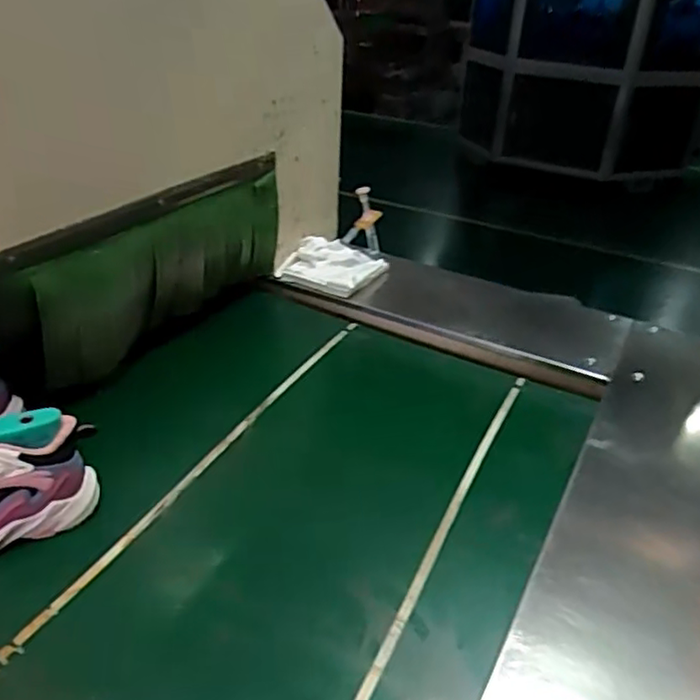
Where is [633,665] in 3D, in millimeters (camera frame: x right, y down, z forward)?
(258, 286, 593)

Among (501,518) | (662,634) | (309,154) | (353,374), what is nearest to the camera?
(662,634)

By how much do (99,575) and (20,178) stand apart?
16.29 inches

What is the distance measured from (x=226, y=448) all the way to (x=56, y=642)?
0.981 feet

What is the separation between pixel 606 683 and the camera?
57.7cm

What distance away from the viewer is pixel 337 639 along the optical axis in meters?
0.63

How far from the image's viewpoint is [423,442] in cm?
88.3

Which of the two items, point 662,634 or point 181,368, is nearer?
point 662,634

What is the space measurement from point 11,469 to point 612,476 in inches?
27.02

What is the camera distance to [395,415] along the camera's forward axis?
0.93 metres

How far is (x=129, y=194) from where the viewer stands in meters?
0.83

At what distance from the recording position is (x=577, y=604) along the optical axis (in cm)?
64.9

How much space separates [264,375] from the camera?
3.465ft

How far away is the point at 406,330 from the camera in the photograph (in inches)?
44.86

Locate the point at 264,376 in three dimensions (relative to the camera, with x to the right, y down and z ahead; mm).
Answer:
(-138, 43, 1056)

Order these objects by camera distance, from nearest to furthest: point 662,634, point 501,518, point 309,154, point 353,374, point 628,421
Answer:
point 662,634
point 501,518
point 628,421
point 353,374
point 309,154

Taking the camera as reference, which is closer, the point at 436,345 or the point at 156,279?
the point at 156,279

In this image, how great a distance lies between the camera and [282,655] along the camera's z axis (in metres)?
0.61

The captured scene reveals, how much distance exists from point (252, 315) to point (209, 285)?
0.10m

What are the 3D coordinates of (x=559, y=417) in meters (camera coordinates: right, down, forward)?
(0.302, 0.097, 0.941)

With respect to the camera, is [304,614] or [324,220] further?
[324,220]

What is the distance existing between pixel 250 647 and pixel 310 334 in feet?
2.00

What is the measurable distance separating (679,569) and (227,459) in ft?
1.75
